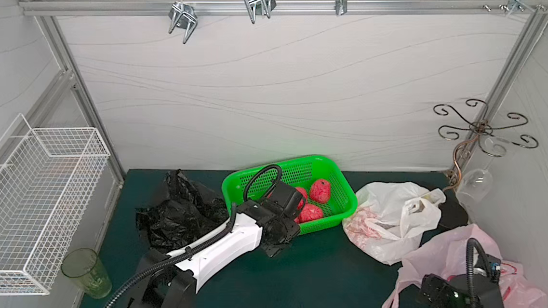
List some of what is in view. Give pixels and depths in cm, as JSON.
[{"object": "clear glass on stand", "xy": [477, 182], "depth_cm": 89.2}, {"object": "green translucent cup", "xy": [83, 263], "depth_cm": 85.7}, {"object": "white wire basket", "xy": [9, 231], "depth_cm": 69.6}, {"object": "small metal hook", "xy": [340, 4], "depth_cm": 80.2}, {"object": "metal bracket", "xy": [516, 0], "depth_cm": 78.2}, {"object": "aluminium crossbar rail", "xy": [28, 4], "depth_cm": 78.6}]
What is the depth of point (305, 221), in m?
1.036
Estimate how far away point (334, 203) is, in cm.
114.4
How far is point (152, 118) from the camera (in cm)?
108.5
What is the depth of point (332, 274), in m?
1.018
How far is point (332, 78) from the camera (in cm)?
100.6
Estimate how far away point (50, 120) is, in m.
0.840
